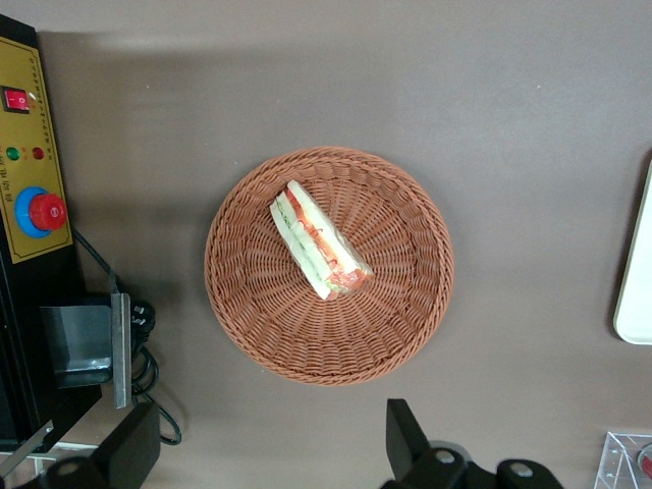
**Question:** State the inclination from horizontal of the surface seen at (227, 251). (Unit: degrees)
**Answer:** 60°

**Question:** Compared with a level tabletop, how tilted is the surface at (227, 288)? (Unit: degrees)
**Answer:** 61°

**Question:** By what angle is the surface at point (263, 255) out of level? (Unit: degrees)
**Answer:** 5°

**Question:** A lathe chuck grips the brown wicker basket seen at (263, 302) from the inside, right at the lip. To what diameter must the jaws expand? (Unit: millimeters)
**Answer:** 274 millimetres

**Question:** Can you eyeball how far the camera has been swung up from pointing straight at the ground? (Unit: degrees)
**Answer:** 13°

